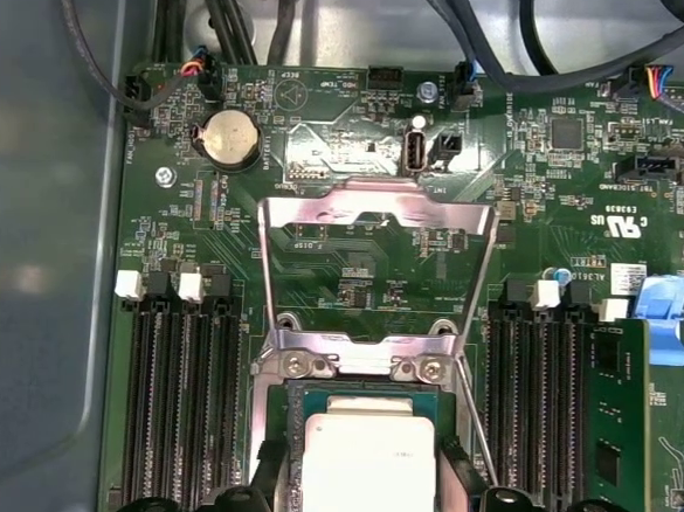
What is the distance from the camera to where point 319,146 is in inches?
6.71

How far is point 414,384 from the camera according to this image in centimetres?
15.6

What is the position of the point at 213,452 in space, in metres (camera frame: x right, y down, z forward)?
(-0.044, 0.068, 0.156)

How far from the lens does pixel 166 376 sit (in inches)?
6.22

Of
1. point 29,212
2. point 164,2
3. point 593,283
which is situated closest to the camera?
point 29,212

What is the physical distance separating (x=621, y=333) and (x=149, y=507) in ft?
0.452

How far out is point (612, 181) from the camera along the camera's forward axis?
170mm

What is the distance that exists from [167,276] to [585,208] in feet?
0.484

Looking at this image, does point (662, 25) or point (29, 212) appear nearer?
point (29, 212)

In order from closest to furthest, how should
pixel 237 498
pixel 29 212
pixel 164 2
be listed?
1. pixel 237 498
2. pixel 29 212
3. pixel 164 2

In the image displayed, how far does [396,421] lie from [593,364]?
0.225 feet

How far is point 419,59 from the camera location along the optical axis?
7.45 inches

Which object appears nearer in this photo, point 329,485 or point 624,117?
point 329,485

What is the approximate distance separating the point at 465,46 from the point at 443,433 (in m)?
0.123

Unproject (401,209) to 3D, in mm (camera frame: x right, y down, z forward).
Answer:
(15, -12, 118)

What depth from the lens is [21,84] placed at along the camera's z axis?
0.119m

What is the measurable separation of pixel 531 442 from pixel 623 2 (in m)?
0.179

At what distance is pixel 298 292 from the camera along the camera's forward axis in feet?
0.540

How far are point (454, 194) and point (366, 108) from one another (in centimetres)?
4.5

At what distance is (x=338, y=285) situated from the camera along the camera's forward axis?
0.165 metres

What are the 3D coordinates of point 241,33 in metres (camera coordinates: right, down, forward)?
(-0.040, -0.089, 0.186)

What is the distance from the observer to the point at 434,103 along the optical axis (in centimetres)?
17.3
